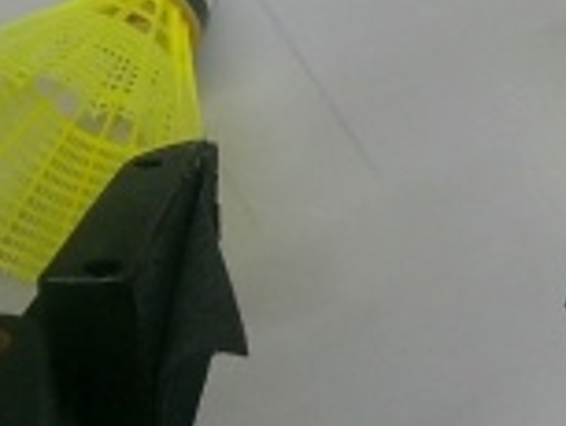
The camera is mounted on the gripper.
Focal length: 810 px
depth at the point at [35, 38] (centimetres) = 15.3
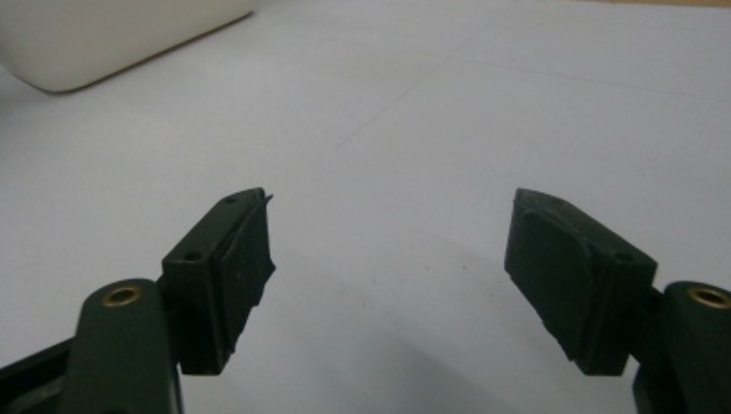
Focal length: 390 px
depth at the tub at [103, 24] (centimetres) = 32.1
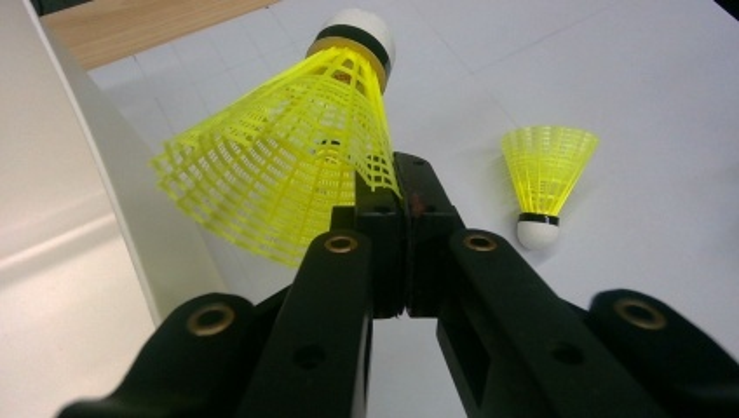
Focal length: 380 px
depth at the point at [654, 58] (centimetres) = 35.3
